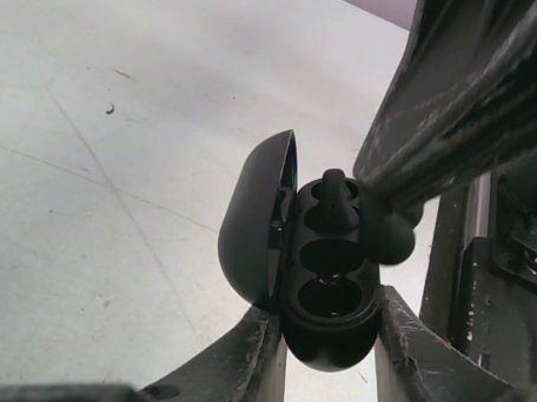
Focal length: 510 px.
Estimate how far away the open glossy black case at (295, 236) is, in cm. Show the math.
True size ≈ 5.1 cm
Edges: (241, 177), (377, 326)
Size in pixels = sqrt((377 - 241)^2 + (326 - 177)^2) = 202 px
Distance from the camera = focal length * true size / size in pixels = 510 * 5.1 / 202 = 12.9 cm
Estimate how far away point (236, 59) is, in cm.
45.6
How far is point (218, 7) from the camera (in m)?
0.508
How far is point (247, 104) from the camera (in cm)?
41.7
